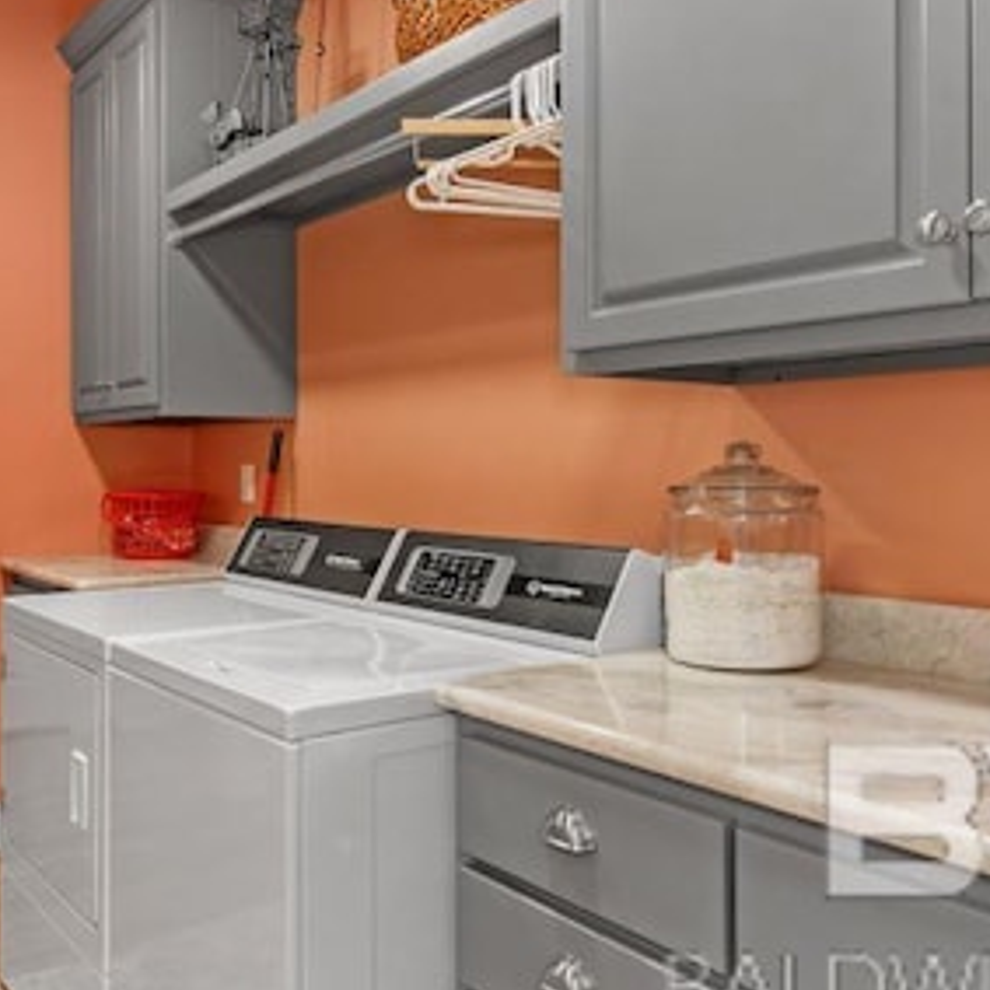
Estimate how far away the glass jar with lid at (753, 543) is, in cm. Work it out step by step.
Edges: (744, 440), (744, 673)
True span ≈ 33.2 cm
Span in pixels = 673 - 440 = 233 px
Focal length ≈ 1070 px
Distance = focal length * true span / span in pixels = 1070 * 33.2 / 233 = 152.5 cm
